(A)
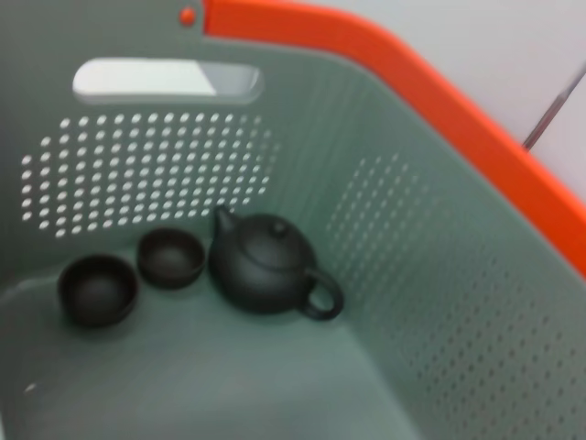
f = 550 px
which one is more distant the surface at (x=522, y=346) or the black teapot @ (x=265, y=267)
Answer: black teapot @ (x=265, y=267)
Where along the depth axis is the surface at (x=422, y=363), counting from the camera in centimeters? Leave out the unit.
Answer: 38.3
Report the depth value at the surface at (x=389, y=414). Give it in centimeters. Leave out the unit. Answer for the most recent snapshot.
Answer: 39.4
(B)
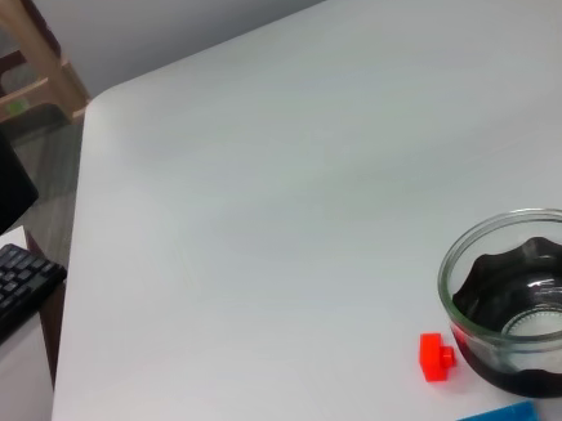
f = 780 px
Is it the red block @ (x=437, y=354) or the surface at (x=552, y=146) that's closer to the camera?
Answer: red block @ (x=437, y=354)
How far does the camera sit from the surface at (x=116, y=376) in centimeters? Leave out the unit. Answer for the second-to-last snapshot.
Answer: 35.2
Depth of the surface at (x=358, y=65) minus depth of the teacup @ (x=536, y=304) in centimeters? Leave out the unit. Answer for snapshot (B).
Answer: 22.9
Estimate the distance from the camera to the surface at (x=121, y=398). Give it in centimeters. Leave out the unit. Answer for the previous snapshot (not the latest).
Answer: 34.2
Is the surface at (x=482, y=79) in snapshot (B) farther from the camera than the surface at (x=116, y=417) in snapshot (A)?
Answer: Yes
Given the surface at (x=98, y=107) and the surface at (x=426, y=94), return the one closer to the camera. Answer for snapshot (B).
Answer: surface at (x=426, y=94)
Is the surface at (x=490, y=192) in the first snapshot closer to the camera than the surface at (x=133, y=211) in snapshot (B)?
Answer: Yes
